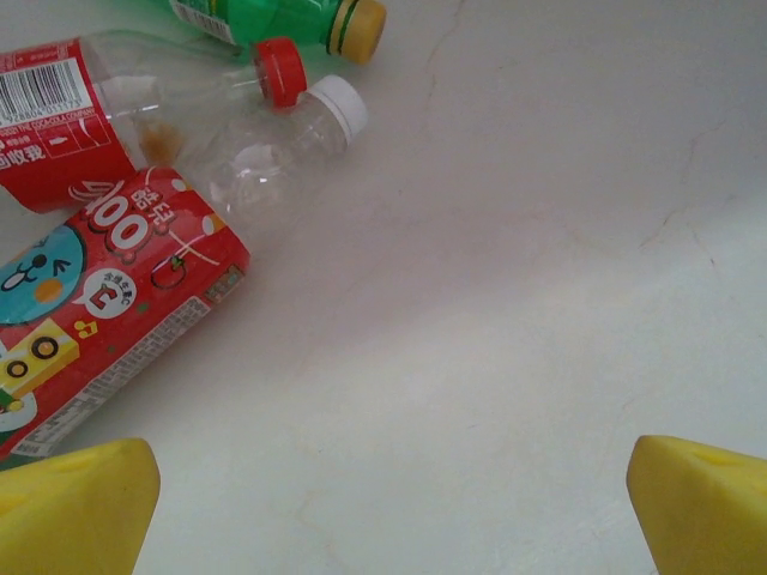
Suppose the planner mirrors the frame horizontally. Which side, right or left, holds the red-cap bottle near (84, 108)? Right.
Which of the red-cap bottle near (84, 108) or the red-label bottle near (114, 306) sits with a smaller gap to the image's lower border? The red-label bottle.
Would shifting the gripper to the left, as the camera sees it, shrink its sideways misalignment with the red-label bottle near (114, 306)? Yes.
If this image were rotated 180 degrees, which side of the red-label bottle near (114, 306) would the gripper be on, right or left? Left.
